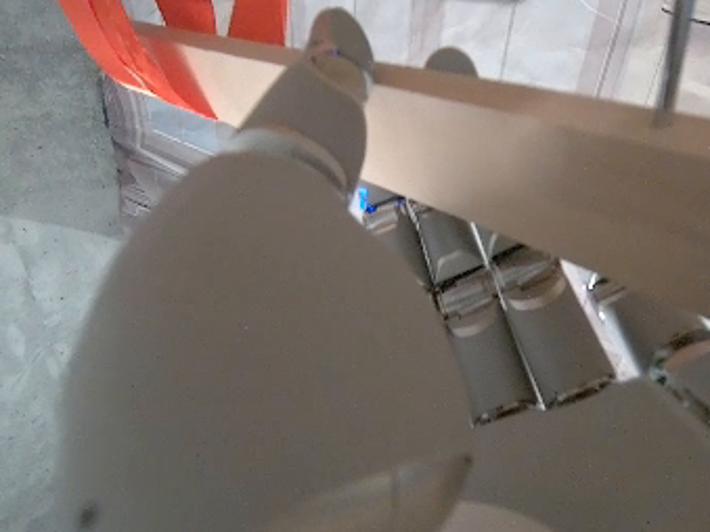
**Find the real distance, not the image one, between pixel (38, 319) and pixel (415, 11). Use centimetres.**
That's roughly 93.5 cm.

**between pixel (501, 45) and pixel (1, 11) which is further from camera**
Pixel (1, 11) lies farther out.

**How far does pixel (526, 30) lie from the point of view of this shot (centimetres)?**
Close to 45.6 cm.

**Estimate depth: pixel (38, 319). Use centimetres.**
Approximately 103.8 cm.

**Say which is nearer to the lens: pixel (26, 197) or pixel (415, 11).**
That would be pixel (415, 11).

